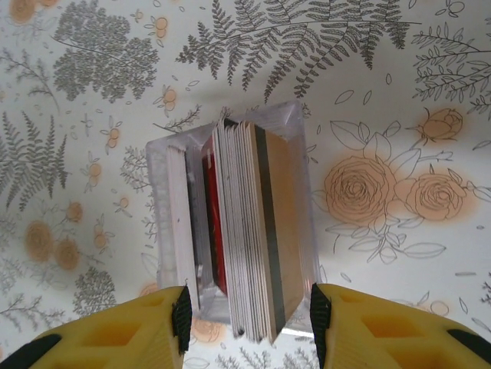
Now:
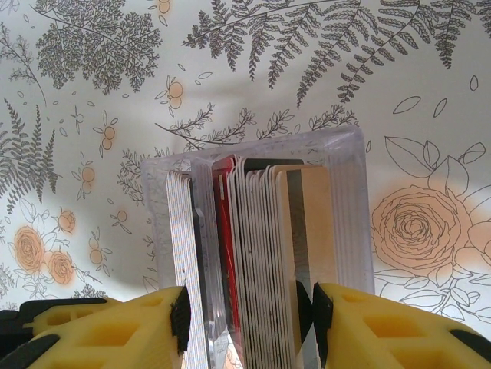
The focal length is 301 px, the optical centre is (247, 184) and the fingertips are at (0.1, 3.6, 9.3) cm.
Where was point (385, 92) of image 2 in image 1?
[328, 88]
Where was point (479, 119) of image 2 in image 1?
[394, 104]
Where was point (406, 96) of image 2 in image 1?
[343, 90]
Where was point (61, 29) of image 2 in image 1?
[75, 53]
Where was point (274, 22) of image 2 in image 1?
[245, 41]
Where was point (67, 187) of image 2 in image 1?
[76, 182]
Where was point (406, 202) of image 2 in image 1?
[349, 169]
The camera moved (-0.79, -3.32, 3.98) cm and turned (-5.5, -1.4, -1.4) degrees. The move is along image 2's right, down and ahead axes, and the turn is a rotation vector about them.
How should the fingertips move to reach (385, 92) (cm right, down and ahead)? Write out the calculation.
In image 1: (328, 88)
Lens distortion: small
Corrected for the turn = (328, 88) rotated by (5.5, 1.4, 1.4) degrees = (342, 56)
Parallax in x = 342 - 385 = -43 px
Pixels from centre = 342 - 247 = 95 px
Depth = (focal length × move right - pixels from centre × move ahead) / parallax = (301 × (-0.79) - 95 × 3.98) / (-43) = (-237.79 - 378.1) / (-43) = -615.89 / (-43) = 14.3 cm
Right of the camera = (x - centre x) × depth / focal length = (385 - 247) × 14.3 / 301 = 6.6 cm
Down from the camera = (y - centre y) × depth / focal length = (92 - 184) × 14.3 / 301 = -4.4 cm
From the fingertips = (right, down, depth) - fingertips = (6.6, -4.4, 14.3) - (0.1, 3.6, 9.3) = (6.5, -8.0, 5.0) cm
Would the fingertips close on that exact spot? no
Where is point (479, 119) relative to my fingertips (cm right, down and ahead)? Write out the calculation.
In image 1: (394, 104)
Lens distortion: small
Corrected for the turn = (394, 104) rotated by (5.5, 1.4, 1.4) degrees = (410, 75)
Parallax in x = 410 - 479 = -69 px
Pixels from centre = 410 - 247 = 163 px
Depth = (focal length × move right - pixels from centre × move ahead) / parallax = (301 × (-0.79) - 163 × 3.98) / (-69) = (-237.79 - 648.74) / (-69) = -886.53 / (-69) = 12.8 cm
Right of the camera ≈ 10.0 cm
Down from the camera ≈ -2.8 cm
From the fingertips = (right, down, depth) - fingertips = (10.0, -2.8, 12.8) - (0.1, 3.6, 9.3) = (9.9, -6.4, 3.5) cm
Would the fingertips close on that exact spot? no
